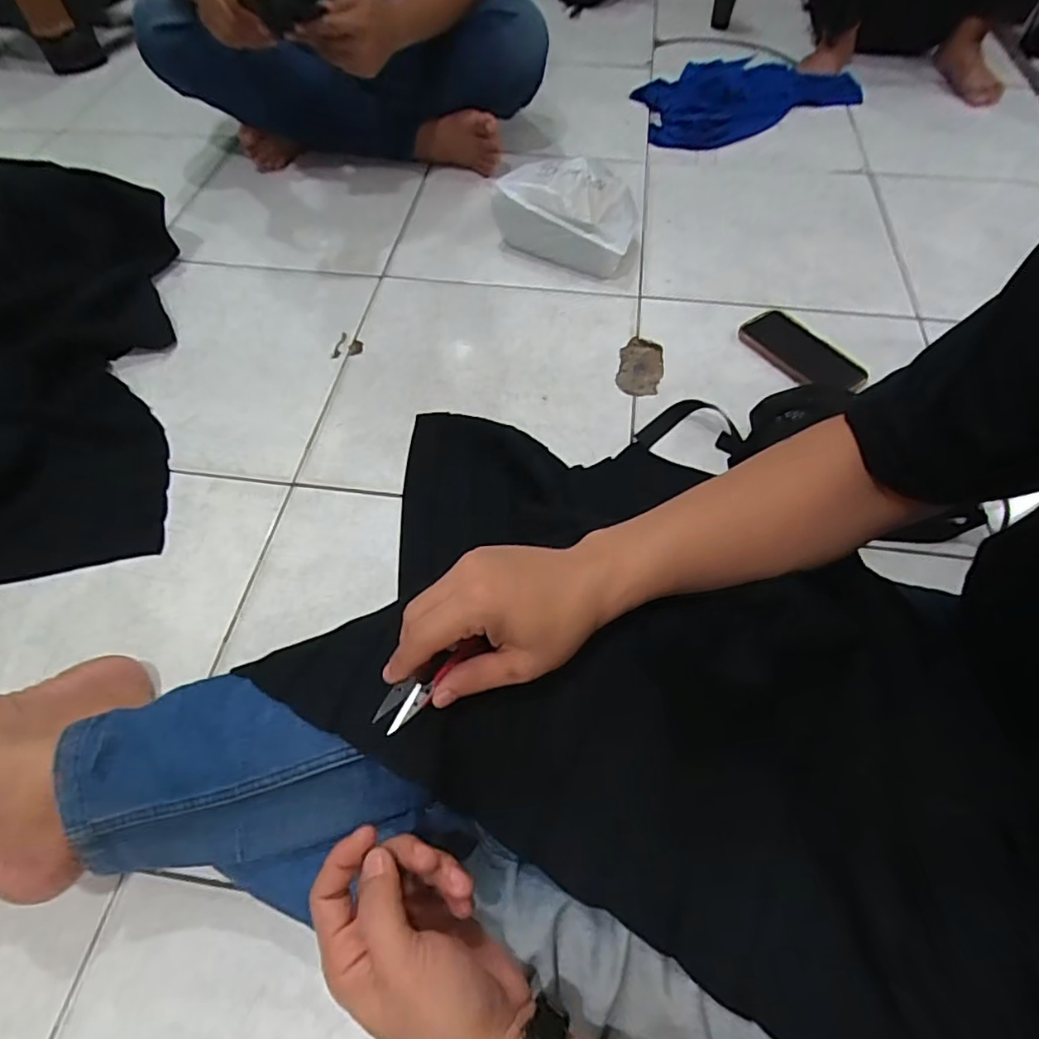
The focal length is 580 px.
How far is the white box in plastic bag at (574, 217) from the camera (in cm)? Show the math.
Opposite edges: (493, 216), (638, 216)
Actual size: about 22.0 cm
Apparent size = 638 - 493 = 145 px
Depth = focal length * actual size / apparent size = 580 * 22.0 / 145 = 88.0 cm
